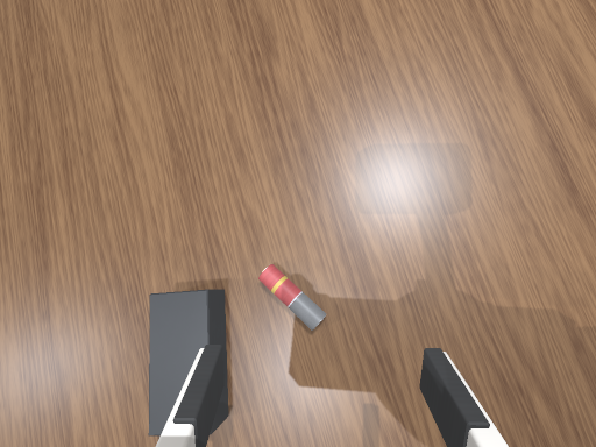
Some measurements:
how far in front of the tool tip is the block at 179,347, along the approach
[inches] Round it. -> around 3 in
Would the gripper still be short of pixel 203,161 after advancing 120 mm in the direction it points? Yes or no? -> yes
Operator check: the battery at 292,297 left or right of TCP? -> left
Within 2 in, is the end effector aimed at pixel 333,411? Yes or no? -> no
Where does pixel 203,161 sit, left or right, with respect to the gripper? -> left
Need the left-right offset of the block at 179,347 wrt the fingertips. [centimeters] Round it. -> left: 8 cm
